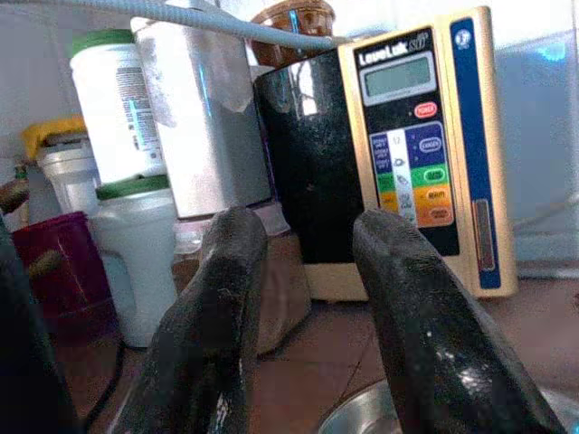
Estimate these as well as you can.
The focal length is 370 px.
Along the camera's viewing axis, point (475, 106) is 32 cm out.
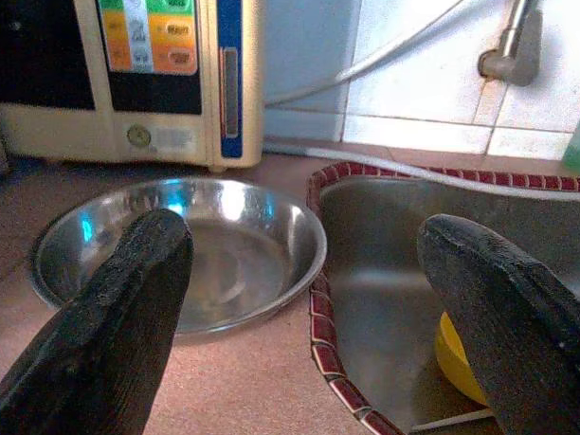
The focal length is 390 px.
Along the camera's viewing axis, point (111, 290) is 7 cm out.
